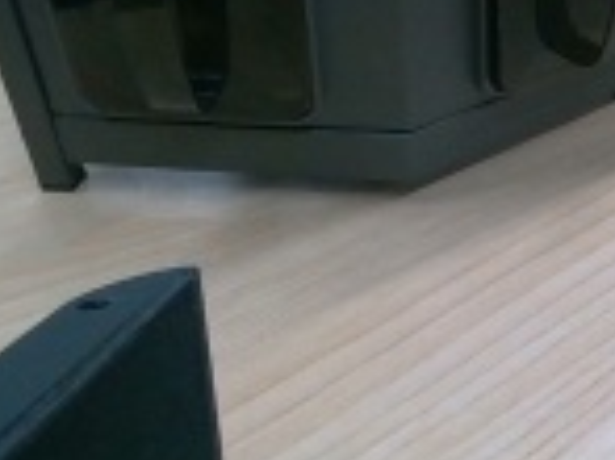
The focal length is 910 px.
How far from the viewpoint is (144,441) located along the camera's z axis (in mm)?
87

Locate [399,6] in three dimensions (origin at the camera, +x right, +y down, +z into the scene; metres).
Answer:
(0.034, -0.082, 0.336)

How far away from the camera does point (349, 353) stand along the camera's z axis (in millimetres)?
311

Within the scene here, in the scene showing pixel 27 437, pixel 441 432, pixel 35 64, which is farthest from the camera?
pixel 35 64

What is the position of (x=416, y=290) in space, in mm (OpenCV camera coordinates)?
(40, 22, 333)

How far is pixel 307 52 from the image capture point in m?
0.353

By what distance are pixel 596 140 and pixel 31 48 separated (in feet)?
0.772

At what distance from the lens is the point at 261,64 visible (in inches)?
14.19

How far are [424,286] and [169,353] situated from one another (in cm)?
25.0

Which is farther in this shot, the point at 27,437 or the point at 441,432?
the point at 441,432

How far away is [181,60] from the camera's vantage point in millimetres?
347

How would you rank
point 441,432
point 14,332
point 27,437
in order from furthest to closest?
point 14,332
point 441,432
point 27,437

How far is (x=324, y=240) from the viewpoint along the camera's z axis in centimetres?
36.5

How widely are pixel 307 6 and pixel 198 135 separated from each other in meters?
0.078

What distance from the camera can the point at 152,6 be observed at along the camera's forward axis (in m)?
0.333

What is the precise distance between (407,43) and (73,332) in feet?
0.907

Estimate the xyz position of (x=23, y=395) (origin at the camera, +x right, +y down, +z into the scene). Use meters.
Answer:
(-0.021, 0.013, 0.076)

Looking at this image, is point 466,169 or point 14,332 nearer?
point 14,332

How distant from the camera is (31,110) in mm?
399

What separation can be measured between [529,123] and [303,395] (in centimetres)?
17.8

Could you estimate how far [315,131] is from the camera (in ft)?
1.236

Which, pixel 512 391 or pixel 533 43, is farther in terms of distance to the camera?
pixel 533 43

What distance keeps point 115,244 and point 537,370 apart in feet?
0.573
